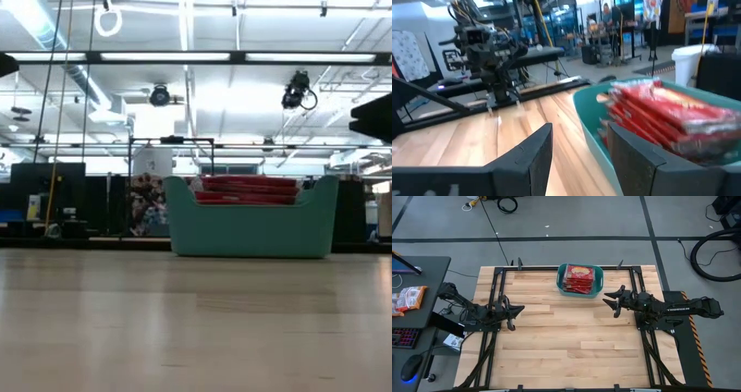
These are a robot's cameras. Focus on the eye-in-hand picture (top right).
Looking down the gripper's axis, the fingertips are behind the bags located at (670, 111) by 0.106 m.
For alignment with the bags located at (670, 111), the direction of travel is right.
